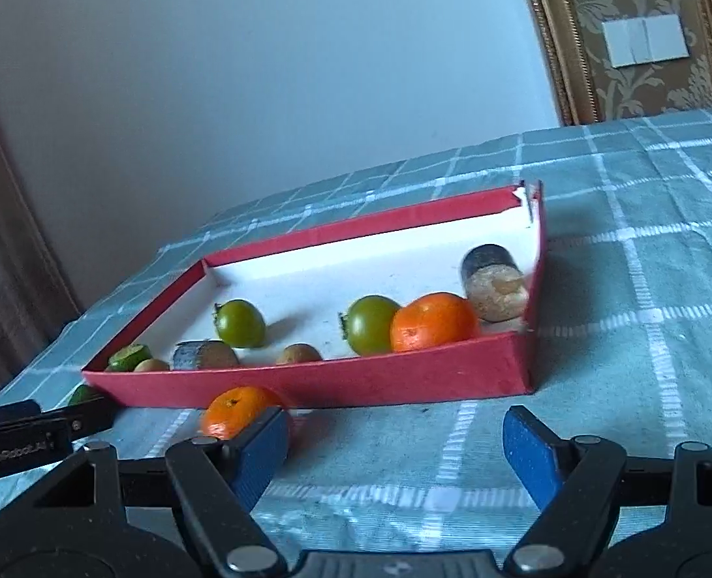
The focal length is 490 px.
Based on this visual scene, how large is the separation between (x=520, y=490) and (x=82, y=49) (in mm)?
1180

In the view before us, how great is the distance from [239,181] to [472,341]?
0.883 metres

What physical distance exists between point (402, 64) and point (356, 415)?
786mm

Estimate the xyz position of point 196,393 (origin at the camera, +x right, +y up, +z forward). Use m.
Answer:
(-0.095, -0.060, 0.273)

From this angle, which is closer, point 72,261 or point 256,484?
point 256,484

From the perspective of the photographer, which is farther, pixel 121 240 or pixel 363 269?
pixel 121 240

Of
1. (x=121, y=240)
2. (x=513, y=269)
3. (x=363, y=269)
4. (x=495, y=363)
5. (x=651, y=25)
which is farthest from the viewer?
(x=121, y=240)

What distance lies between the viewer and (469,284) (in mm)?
251

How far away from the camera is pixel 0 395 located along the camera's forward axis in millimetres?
460

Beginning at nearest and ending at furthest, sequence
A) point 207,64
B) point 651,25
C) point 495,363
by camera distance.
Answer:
point 495,363 < point 651,25 < point 207,64

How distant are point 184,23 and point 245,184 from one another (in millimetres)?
377

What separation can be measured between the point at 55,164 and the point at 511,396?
46.65 inches

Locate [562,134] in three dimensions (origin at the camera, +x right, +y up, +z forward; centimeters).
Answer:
(27.0, 20.7, 58.3)

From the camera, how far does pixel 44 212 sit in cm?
105.1

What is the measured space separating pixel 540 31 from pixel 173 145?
30.16 inches

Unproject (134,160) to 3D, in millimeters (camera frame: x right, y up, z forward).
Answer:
(-503, 288, 995)

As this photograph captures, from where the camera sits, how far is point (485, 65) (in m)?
0.825

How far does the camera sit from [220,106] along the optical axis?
36.53 inches

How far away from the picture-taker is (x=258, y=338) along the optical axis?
324 millimetres

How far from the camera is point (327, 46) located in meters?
0.852

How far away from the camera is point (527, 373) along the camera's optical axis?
0.199m

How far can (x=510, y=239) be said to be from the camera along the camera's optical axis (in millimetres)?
339

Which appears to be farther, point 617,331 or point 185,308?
point 185,308
